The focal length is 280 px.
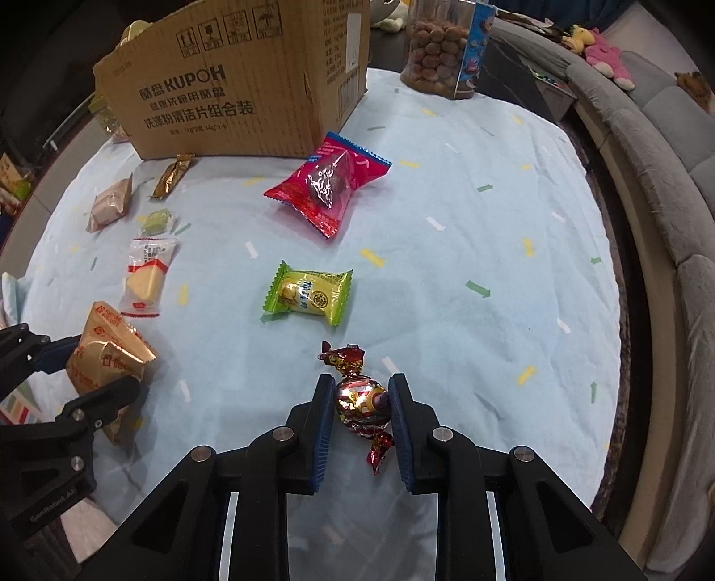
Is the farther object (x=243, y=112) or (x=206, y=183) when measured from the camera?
(x=206, y=183)

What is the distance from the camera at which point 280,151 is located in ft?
0.62

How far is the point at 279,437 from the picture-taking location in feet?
0.23

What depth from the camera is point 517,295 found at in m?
0.15

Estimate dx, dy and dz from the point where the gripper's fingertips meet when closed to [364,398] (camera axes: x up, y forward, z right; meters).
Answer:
(0.001, -0.024, 0.000)

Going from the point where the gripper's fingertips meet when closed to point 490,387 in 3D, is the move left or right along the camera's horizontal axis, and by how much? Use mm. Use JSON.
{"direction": "right", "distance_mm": 68}

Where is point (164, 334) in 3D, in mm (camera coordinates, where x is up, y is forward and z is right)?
(-17, 143, -126)

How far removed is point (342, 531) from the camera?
0.346ft

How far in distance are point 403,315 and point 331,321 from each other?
0.04m

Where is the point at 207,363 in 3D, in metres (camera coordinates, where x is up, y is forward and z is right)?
(-0.032, 0.137, -0.088)

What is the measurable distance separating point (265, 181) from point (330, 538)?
237mm

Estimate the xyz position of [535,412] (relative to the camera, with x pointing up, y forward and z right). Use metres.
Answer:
(-0.060, 0.126, 0.098)

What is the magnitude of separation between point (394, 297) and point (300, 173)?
9.4 centimetres

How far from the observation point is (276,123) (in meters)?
0.16

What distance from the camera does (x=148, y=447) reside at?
11.5 centimetres

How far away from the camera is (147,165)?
0.685ft

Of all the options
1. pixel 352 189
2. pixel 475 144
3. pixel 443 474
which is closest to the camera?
pixel 443 474

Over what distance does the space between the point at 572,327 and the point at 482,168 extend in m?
0.14

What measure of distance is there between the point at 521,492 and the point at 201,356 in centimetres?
16.1

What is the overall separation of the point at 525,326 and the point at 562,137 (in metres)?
0.29

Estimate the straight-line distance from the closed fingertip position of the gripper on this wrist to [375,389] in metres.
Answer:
0.02

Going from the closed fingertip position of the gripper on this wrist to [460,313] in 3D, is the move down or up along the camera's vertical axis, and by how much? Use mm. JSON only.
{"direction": "up", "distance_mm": 33}

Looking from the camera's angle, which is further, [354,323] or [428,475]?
[354,323]

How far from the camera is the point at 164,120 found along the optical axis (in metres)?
0.16

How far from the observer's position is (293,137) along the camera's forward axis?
0.17 m

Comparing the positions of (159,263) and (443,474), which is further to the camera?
(159,263)

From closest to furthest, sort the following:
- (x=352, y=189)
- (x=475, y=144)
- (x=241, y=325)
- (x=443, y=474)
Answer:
(x=443, y=474), (x=241, y=325), (x=352, y=189), (x=475, y=144)
